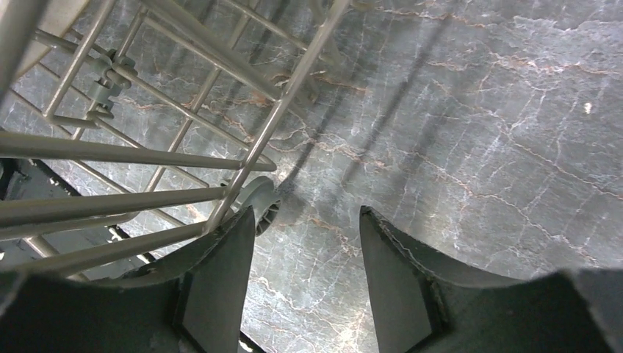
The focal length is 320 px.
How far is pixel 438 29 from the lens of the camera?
0.178 meters

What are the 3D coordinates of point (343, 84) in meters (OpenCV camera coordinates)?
(0.020, -0.056, 0.191)

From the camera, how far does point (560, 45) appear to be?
16.4cm

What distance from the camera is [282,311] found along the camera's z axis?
0.203 meters

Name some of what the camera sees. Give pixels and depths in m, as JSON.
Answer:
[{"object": "veined grey stone-look tabletop", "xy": [477, 147], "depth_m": 0.174}]

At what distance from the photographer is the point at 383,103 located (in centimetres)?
18.6

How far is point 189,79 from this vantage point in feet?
0.707

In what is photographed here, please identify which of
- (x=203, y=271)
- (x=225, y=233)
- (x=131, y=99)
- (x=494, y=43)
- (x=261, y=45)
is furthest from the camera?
(x=131, y=99)

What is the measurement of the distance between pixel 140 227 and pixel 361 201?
0.159m

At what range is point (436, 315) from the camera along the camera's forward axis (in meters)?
0.063

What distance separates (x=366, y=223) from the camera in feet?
0.447

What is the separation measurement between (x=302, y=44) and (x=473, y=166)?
12.3cm

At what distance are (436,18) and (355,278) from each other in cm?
15.7

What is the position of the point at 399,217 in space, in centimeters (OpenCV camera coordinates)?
(5.2, 2.3, 18.5)

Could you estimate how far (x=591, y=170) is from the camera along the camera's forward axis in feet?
0.532

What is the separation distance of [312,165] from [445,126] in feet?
0.262

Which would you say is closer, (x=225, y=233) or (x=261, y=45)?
(x=225, y=233)

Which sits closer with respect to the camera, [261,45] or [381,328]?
[381,328]
